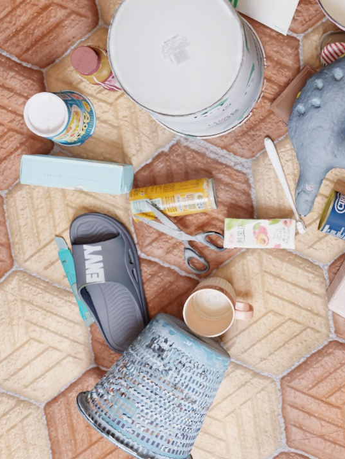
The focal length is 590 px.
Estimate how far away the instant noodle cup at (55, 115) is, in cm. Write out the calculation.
Edge pixels: (23, 118), (95, 118)
Physical size across the line of sight ≈ 11.9 cm
Size in pixels = 95 - 23 = 72 px
Distance = focal length · physical size / size in pixels = 590 · 11.9 / 72 = 97.5 cm
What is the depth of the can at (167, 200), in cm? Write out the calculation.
Edge pixels: (130, 206), (215, 194)
Physical size across the line of sight ≈ 14.8 cm
Size in pixels = √((215 - 130)² + (206 - 194)²) = 86 px
Distance = focal length · physical size / size in pixels = 590 · 14.8 / 86 = 101.5 cm
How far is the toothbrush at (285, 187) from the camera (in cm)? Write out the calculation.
Edge pixels: (266, 137), (303, 233)
Physical size across the line of sight ≈ 18.1 cm
Size in pixels = √((303 - 266)² + (233 - 137)²) = 103 px
Distance = focal length · physical size / size in pixels = 590 · 18.1 / 103 = 103.7 cm
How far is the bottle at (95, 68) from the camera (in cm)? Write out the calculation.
Edge pixels: (90, 45), (108, 90)
Physical size across the line of sight ≈ 7.7 cm
Size in pixels = √((108 - 90)² + (90 - 45)²) = 48 px
Distance = focal length · physical size / size in pixels = 590 · 7.7 / 48 = 94.6 cm
